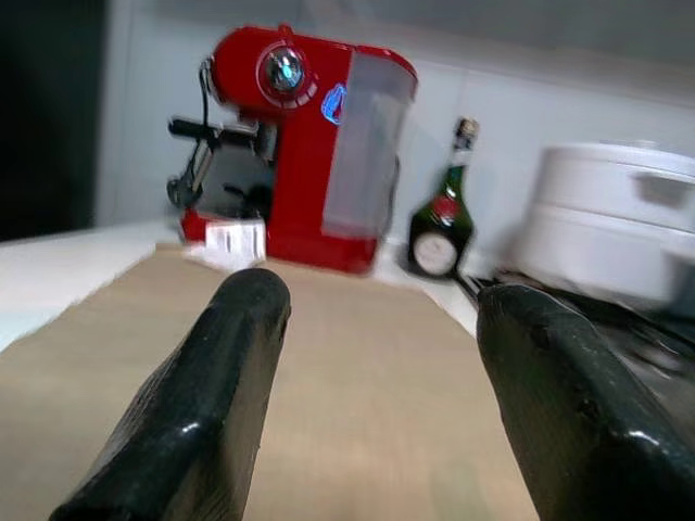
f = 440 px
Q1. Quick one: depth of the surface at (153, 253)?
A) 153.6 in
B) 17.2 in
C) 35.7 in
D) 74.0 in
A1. B

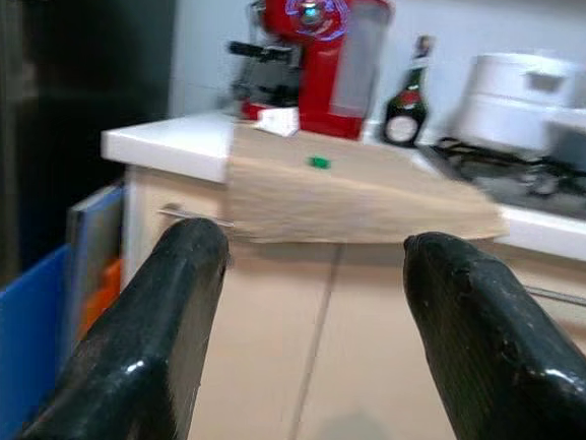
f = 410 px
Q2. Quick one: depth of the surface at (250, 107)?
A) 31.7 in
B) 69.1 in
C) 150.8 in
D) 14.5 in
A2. A

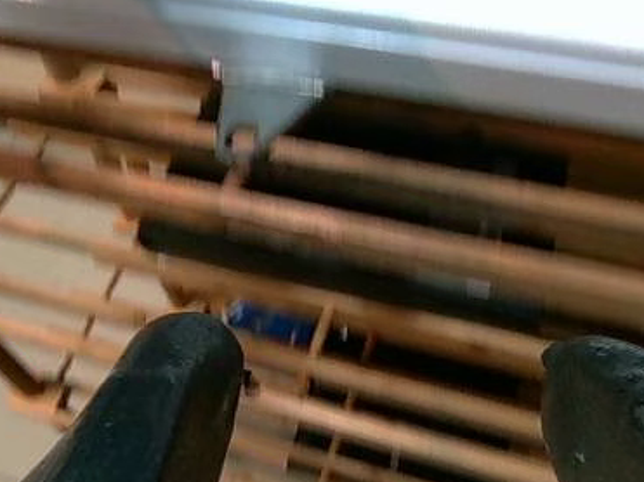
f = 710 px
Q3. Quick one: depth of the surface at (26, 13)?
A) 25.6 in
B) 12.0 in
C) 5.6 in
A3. B

